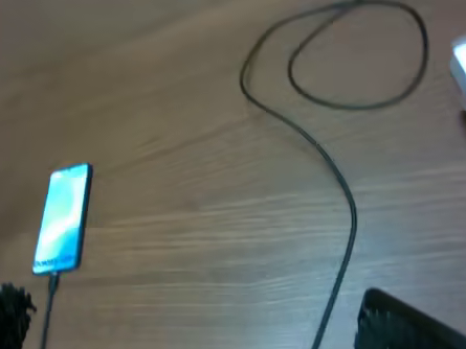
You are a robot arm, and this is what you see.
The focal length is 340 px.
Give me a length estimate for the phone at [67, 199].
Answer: That's around 15.9 cm.
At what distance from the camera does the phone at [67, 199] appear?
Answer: Looks like 48.8 cm.
